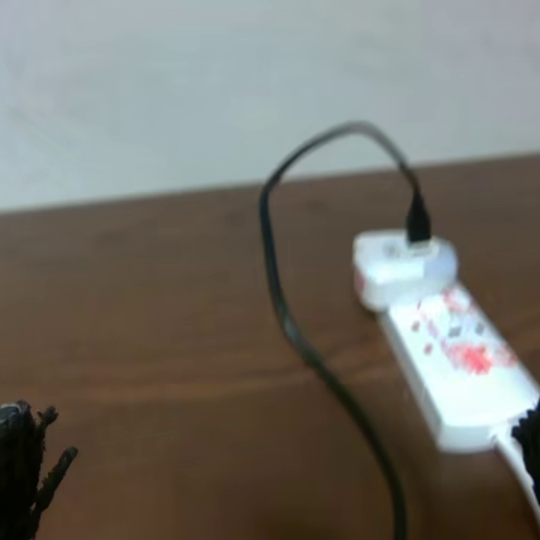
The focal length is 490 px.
To bring the tool in line with the white power strip located at [476, 390], nudge it right.
The white power strip located at [476, 390] lies ahead of the gripper tips, along the gripper axis, by 15.2 cm.
